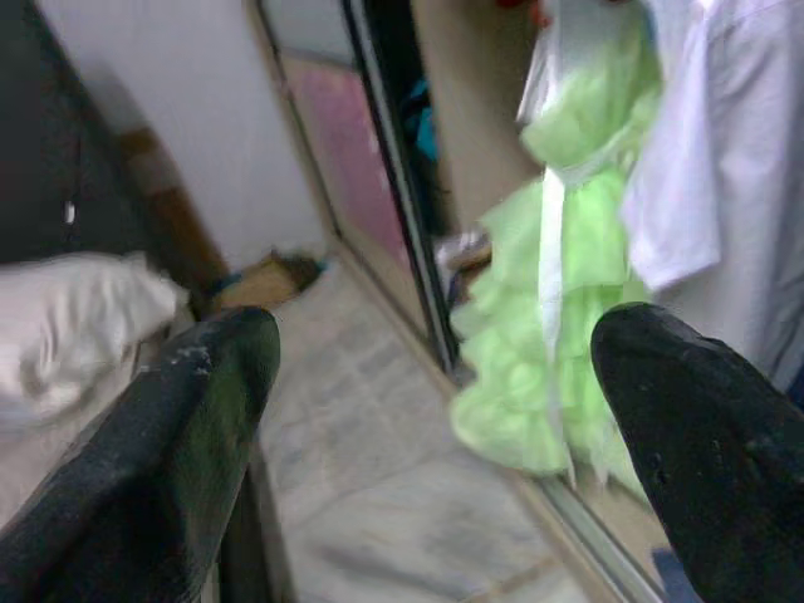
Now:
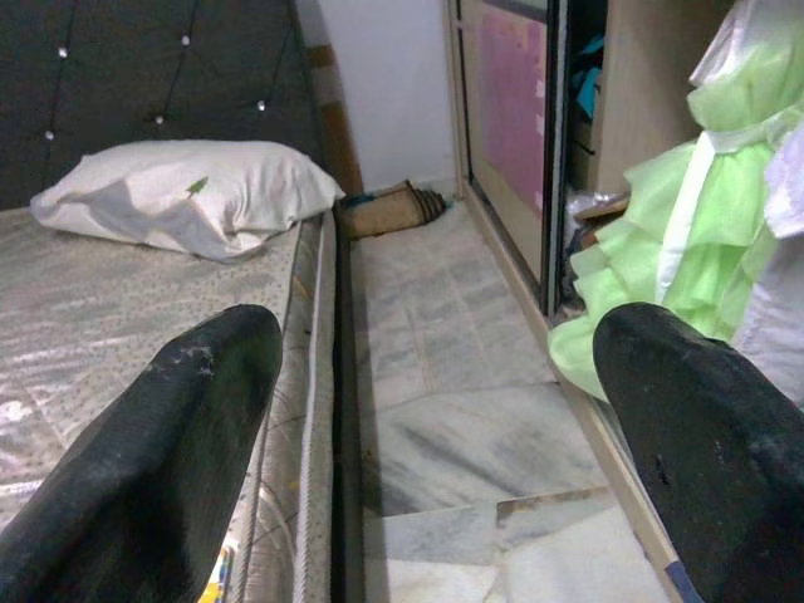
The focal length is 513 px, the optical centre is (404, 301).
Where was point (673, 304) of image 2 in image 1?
[570, 352]
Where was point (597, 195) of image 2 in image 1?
[463, 236]
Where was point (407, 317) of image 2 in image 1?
[300, 406]
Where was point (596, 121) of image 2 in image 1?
[441, 161]
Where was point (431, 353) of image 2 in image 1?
[334, 443]
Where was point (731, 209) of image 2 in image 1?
[597, 244]
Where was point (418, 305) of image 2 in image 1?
[310, 389]
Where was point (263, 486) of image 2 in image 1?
out of view
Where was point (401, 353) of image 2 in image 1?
[300, 452]
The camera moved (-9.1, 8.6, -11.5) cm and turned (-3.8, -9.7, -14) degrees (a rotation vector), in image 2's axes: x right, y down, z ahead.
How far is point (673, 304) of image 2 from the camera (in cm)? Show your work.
In image 1: (570, 352)
Lens distortion: small
Without the rotation = (570, 352) rotated by (3.8, 9.7, 14) degrees = (655, 373)
Disparity in y = 373 - 304 = 69 px
Pixels from centre = 373 - 301 = 72 px
Depth = (focal length * move down - pixels from centre * move ahead) / disparity = (513 * 8.6 - 72 * (-11.5)) / 69 = (4411.8 - (-828)) / 69 = 5239.8 / 69 = 75.9 cm
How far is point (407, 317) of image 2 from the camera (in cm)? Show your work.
In image 1: (300, 406)
Lens distortion: small
Without the rotation = (300, 406) rotated by (3.8, 9.7, 14) degrees = (371, 352)
Disparity in x = 371 - 407 = -36 px
Pixels from centre = 371 - 404 = -33 px
Depth = (focal length * move right - pixels from centre * move ahead) / disparity = (513 * (-9.1) - (-33) * (-11.5)) / (-36) = (-4668.3 - 379.5) / (-36) = -5047.8 / (-36) = 140.2 cm
